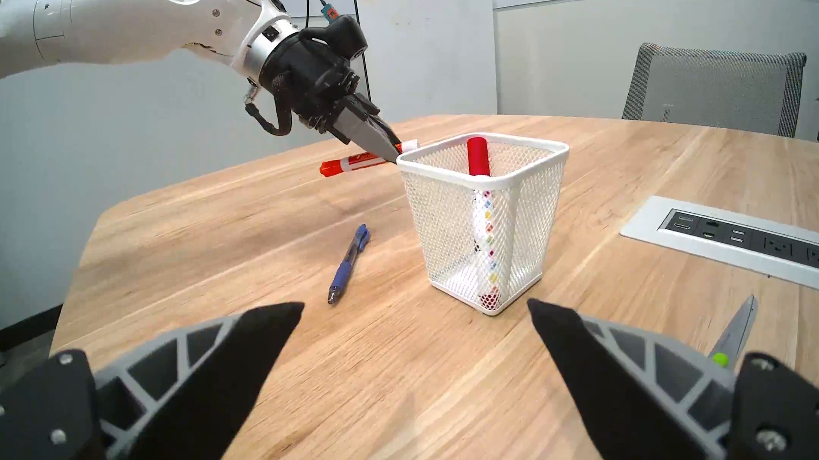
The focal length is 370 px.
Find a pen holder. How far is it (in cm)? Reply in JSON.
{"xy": [484, 228], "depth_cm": 22.5}
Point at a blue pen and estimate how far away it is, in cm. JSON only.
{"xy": [343, 275], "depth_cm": 31.9}
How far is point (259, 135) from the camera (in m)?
2.01
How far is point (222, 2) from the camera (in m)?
0.33
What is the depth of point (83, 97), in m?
1.40
